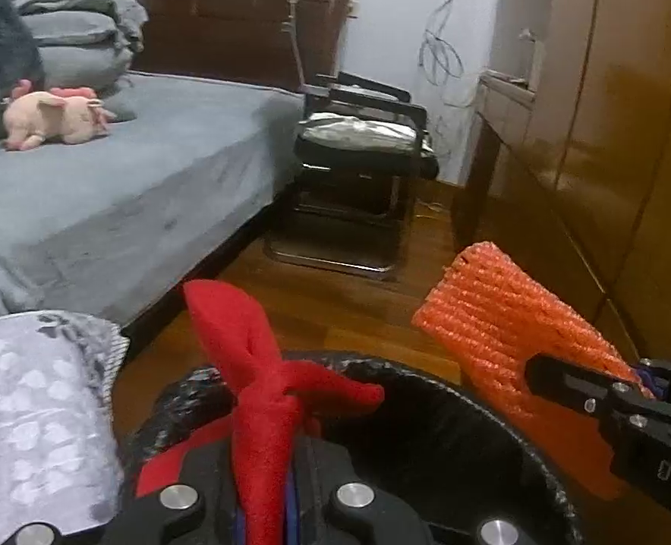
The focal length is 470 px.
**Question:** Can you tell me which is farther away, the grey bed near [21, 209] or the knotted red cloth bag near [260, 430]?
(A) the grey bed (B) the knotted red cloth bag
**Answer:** A

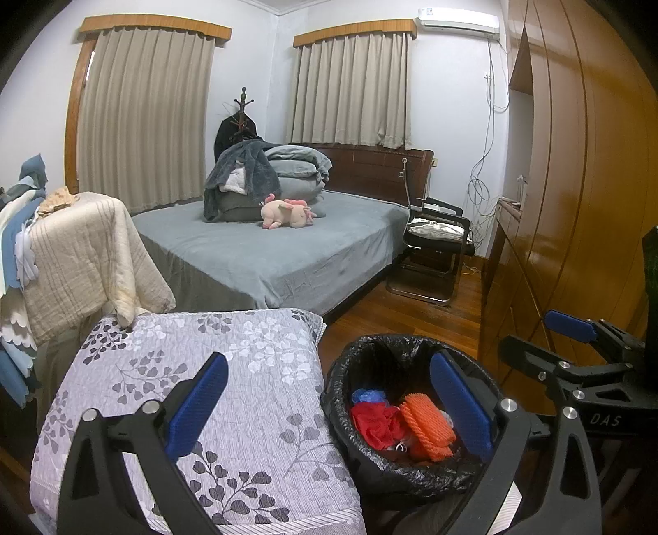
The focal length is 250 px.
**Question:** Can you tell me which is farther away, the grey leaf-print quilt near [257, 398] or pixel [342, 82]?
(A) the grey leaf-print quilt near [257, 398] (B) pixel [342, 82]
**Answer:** B

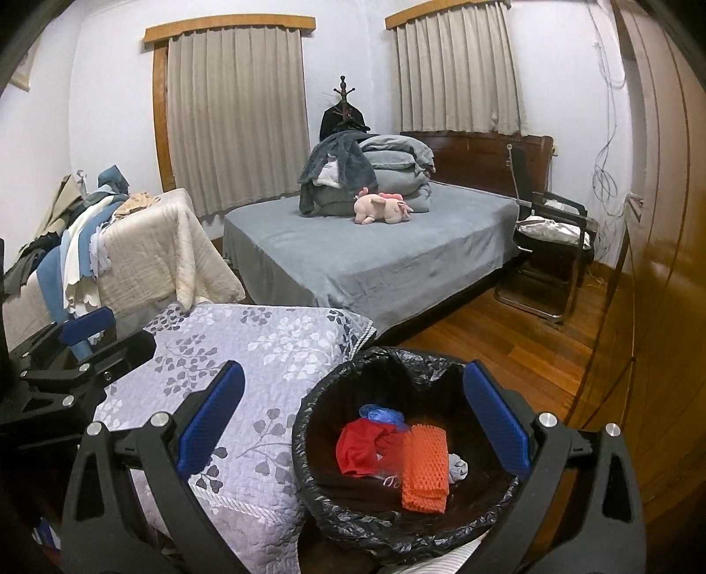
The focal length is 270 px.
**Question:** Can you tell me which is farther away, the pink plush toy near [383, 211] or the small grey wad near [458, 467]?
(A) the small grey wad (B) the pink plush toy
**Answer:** B

